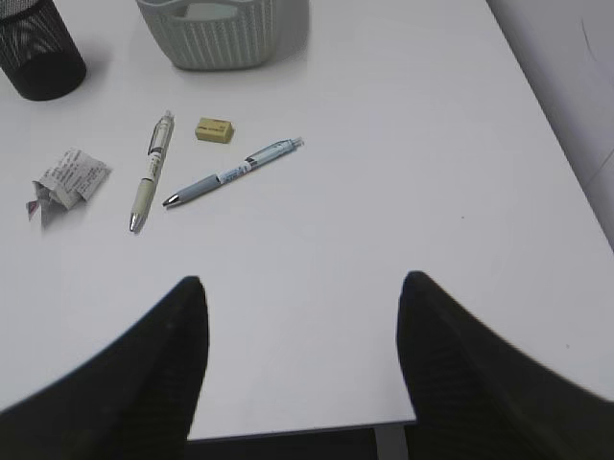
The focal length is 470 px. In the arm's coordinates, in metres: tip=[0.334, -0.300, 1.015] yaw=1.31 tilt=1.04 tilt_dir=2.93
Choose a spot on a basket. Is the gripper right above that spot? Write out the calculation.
Basket: at (201, 34)
Spot straight below the gripper: (327, 449)
Error right in the image ≈ -0.111 m
Error up in the image ≈ 0.373 m
Image right, in the arm's axes = (cos(yaw), sin(yaw)) = (cos(1.31), sin(1.31)) = (0.258, 0.966)
Image up, in the arm's axes = (-sin(yaw), cos(yaw)) = (-0.966, 0.258)
Move = error right · image right + error up · image up = -0.111 · (0.258, 0.966) + 0.373 · (-0.966, 0.258) = (-0.389, -0.011) m
Target = tip + move = (0.334, -0.300) + (-0.389, -0.011) = (-0.055, -0.311) m
Length of the move = √((-0.389)² + (-0.011)²) = 0.389 m
Lined up (within 0.02 m)? 0.389 ≥ 0.02, so no
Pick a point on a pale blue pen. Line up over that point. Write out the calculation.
Pale blue pen: at (284, 148)
Spot straight below the gripper: (327, 449)
Error right in the image ≈ -0.031 m
Error up in the image ≈ 0.258 m
Image right, in the arm's axes = (cos(yaw), sin(yaw)) = (cos(1.31), sin(1.31)) = (0.258, 0.966)
Image up, in the arm's axes = (-sin(yaw), cos(yaw)) = (-0.966, 0.258)
Move = error right · image right + error up · image up = -0.031 · (0.258, 0.966) + 0.258 · (-0.966, 0.258) = (-0.257, 0.037) m
Target = tip + move = (0.334, -0.300) + (-0.257, 0.037) = (0.077, -0.263) m
Length of the move = √((-0.257)² + 0.037²) = 0.260 m
Lined up to begin with (within 0.02 m)? 0.260 ≥ 0.02, so no
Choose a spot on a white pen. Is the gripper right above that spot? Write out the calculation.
White pen: at (163, 131)
Spot straight below the gripper: (327, 449)
Error right in the image ≈ -0.151 m
Error up in the image ≈ 0.285 m
Image right, in the arm's axes = (cos(yaw), sin(yaw)) = (cos(1.31), sin(1.31)) = (0.258, 0.966)
Image up, in the arm's axes = (-sin(yaw), cos(yaw)) = (-0.966, 0.258)
Move = error right · image right + error up · image up = -0.151 · (0.258, 0.966) + 0.285 · (-0.966, 0.258) = (-0.314, -0.072) m
Target = tip + move = (0.334, -0.300) + (-0.314, -0.072) = (0.020, -0.372) m
Length of the move = √((-0.314)² + (-0.072)²) = 0.322 m
Lined up (within 0.02 m)? 0.322 ≥ 0.02, so no
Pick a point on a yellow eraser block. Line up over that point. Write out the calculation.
Yellow eraser block: at (209, 129)
Spot straight below the gripper: (327, 449)
Error right in the image ≈ -0.104 m
Error up in the image ≈ 0.282 m
Image right, in the arm's axes = (cos(yaw), sin(yaw)) = (cos(1.31), sin(1.31)) = (0.258, 0.966)
Image up, in the arm's axes = (-sin(yaw), cos(yaw)) = (-0.966, 0.258)
Move = error right · image right + error up · image up = -0.104 · (0.258, 0.966) + 0.282 · (-0.966, 0.258) = (-0.299, -0.028) m
Target = tip + move = (0.334, -0.300) + (-0.299, -0.028) = (0.035, -0.328) m
Length of the move = √((-0.299)² + (-0.028)²) = 0.300 m
Lined up to begin with (within 0.02 m)? 0.300 ≥ 0.02, so no
